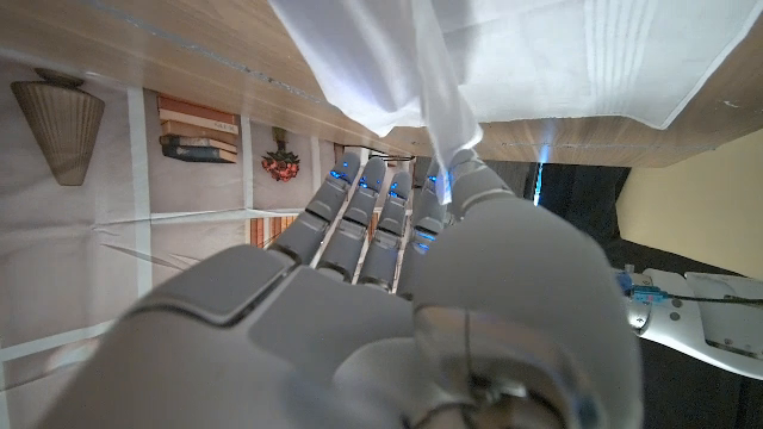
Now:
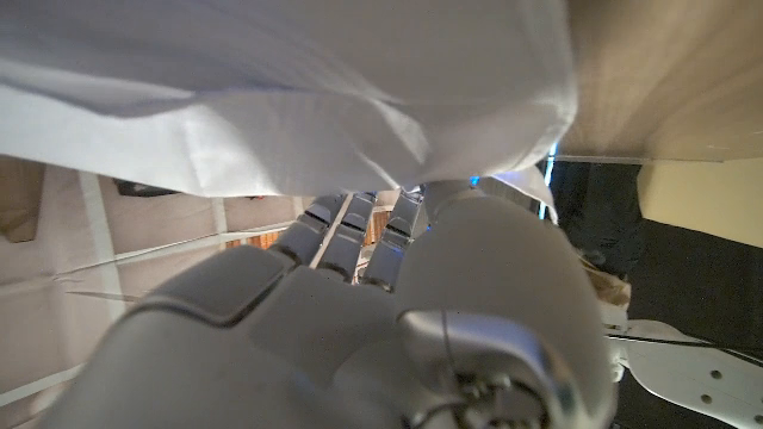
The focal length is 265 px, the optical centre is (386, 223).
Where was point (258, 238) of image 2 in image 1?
[279, 219]
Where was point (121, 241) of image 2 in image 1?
[158, 201]
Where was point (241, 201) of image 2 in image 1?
[268, 181]
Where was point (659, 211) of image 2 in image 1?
[638, 231]
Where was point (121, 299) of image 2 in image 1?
[149, 260]
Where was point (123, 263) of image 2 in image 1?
[157, 224]
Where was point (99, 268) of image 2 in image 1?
[134, 225]
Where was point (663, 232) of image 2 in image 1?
[641, 253]
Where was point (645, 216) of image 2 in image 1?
[623, 236]
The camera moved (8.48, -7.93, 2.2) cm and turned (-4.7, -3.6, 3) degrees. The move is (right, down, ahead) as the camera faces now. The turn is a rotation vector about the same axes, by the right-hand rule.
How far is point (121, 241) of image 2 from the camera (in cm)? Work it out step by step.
In image 1: (158, 201)
Lens distortion: small
With the camera's turn undone = (158, 201) rotated by (4.7, 3.6, -3) degrees = (183, 192)
Parallax in x = 183 - 121 = 62 px
Pixels from centre = 183 - 386 = -203 px
Depth = (focal length * move right - pixels from centre * move ahead) / parallax = (265 * 8.48 - (-203) * 2.2) / 62 = (2247.2 - (-446.6)) / 62 = 2693.8 / 62 = 43.4 cm
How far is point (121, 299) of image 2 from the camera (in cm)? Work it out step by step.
In image 1: (149, 260)
Lens distortion: small
With the camera's turn undone = (149, 260) rotated by (4.7, 3.6, -3) degrees = (181, 248)
Parallax in x = 181 - 121 = 60 px
Pixels from centre = 181 - 386 = -205 px
Depth = (focal length * move right - pixels from centre * move ahead) / parallax = (265 * 8.48 - (-205) * 2.2) / 60 = (2247.2 - (-451)) / 60 = 2698.2 / 60 = 45.0 cm
